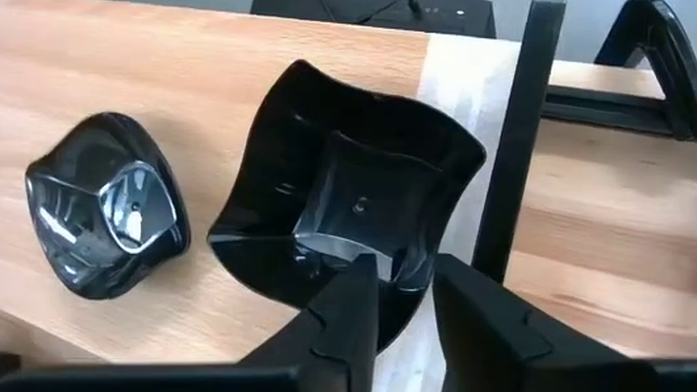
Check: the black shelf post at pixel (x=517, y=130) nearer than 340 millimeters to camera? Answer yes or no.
Yes
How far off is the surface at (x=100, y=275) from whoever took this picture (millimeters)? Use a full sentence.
The range from the camera to the surface at (x=100, y=275) is 205 millimeters.
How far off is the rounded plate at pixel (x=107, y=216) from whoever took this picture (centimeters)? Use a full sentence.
The range from the camera to the rounded plate at pixel (x=107, y=216) is 20.3 centimeters.
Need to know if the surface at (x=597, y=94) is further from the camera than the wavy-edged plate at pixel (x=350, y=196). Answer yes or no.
Yes
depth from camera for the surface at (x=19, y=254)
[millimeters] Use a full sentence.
Along the camera's viewing axis, the surface at (x=19, y=254) is 263 millimeters out.
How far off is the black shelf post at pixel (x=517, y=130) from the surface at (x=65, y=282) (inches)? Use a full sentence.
From the surface at (x=65, y=282) to the black shelf post at pixel (x=517, y=130) it is 8.5 inches.
